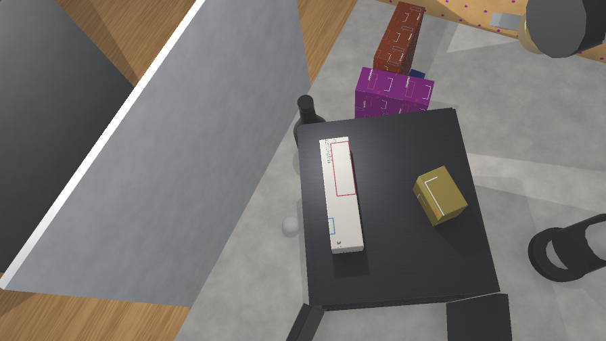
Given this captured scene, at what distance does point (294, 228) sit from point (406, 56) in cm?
46.2

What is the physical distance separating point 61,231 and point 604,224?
99.2 cm

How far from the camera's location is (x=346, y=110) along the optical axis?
1032 mm

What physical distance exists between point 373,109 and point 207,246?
0.871m

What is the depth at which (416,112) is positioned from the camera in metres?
0.657

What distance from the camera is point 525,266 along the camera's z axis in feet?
2.761

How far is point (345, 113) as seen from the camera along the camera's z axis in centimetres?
103.0

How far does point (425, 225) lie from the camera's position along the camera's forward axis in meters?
0.586

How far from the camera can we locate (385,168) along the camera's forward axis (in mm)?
626

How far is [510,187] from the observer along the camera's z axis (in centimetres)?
90.9

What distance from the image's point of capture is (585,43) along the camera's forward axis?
39.5 centimetres

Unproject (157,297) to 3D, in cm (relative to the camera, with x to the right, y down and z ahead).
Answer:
(-46.4, 40.6, 123.2)

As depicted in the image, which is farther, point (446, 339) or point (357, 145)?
point (446, 339)

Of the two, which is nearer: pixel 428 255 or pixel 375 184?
pixel 428 255

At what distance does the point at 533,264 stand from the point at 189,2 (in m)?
2.084

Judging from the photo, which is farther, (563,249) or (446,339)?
(446,339)

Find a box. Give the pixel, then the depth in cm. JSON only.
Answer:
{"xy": [439, 195], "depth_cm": 54.0}

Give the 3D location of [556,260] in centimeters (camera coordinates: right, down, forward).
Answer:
(51.7, 18.4, 78.7)
